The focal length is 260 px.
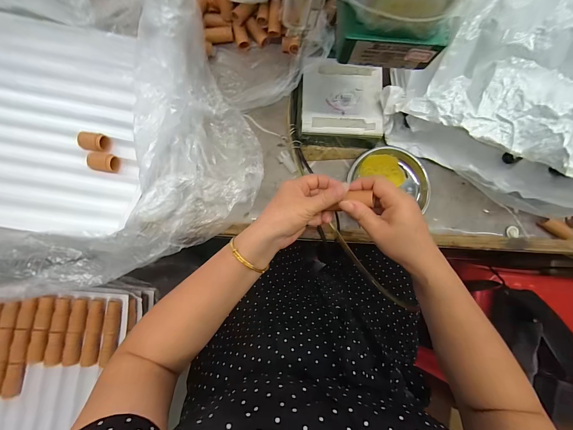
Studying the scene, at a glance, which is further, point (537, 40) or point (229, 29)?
point (229, 29)

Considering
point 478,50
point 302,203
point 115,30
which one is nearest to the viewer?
point 302,203

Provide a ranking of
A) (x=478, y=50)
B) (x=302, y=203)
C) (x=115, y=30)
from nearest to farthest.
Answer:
(x=302, y=203) < (x=478, y=50) < (x=115, y=30)

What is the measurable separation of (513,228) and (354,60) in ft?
1.28

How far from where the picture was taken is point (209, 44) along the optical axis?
0.42 meters

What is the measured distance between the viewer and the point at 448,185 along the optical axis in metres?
0.43

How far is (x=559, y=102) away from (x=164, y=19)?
48.7 centimetres

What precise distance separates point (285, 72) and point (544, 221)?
0.49 meters

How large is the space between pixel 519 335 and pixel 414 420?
496 millimetres

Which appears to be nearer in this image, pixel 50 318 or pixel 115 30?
pixel 115 30

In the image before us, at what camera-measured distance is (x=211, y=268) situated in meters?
0.30

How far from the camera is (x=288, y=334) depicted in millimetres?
316

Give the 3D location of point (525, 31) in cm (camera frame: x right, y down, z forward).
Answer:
(29.5, -22.6, 32.3)

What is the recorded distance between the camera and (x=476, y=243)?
0.40m

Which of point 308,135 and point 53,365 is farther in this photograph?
point 53,365

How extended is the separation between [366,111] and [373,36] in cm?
17.4

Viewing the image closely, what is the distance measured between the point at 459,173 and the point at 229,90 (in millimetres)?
395

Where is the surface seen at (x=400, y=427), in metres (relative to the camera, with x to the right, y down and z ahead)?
(0.081, 0.152, 0.188)

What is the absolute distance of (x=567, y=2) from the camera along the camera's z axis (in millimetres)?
308

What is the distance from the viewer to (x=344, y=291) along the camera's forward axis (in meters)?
0.48

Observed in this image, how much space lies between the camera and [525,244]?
402 millimetres

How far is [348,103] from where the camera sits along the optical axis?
0.39 metres

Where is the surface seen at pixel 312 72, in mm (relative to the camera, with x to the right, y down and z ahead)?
(40, -216, 398)
